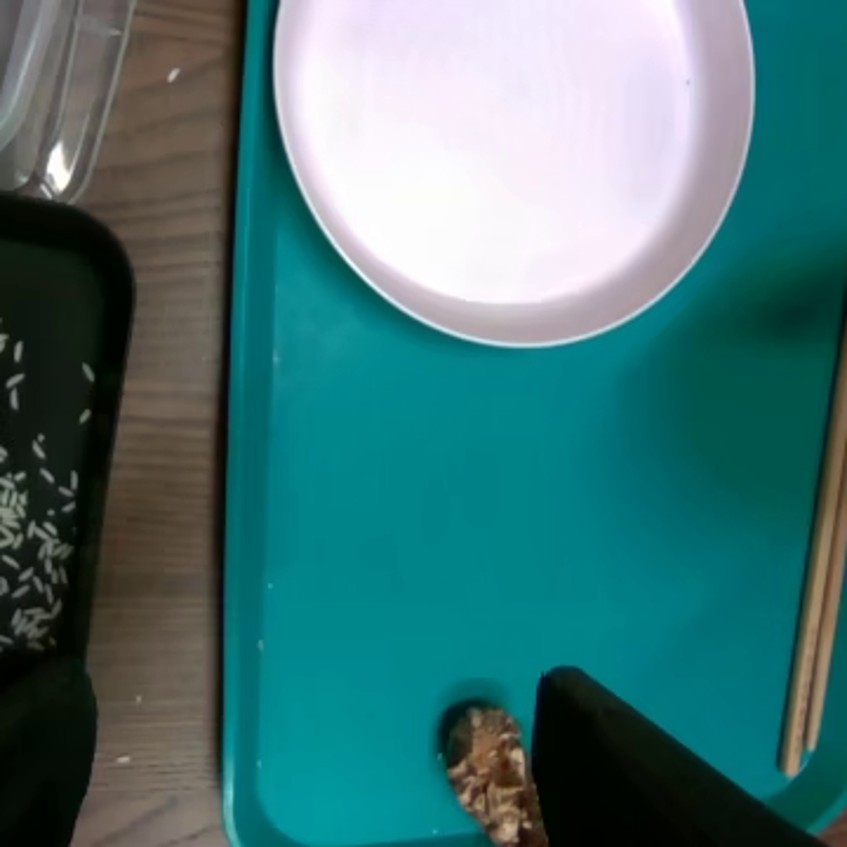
Seen from the gripper's frame, the fingertips reach the white bowl at (516, 130) by moving 7.7 cm to the right, 4.5 cm up and 24.3 cm forward.
